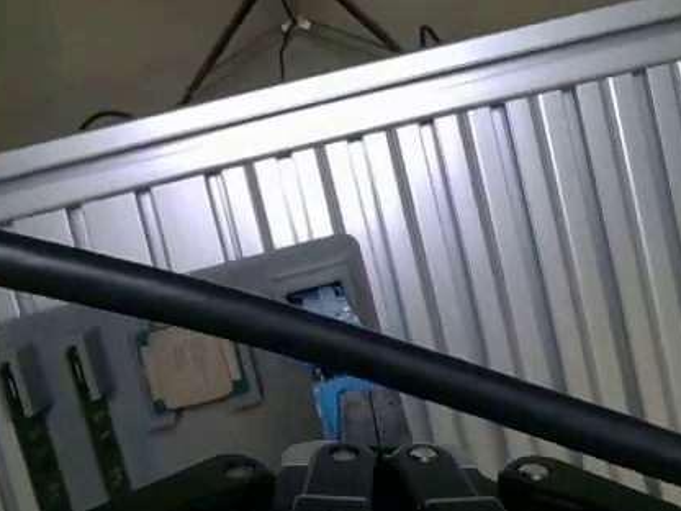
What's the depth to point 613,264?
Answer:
14.3in.
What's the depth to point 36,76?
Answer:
44.8in.
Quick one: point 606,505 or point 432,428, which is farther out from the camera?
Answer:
Point 432,428.
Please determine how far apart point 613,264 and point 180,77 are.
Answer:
37.7in.
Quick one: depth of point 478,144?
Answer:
14.0in.
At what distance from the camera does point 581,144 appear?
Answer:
14.2in.
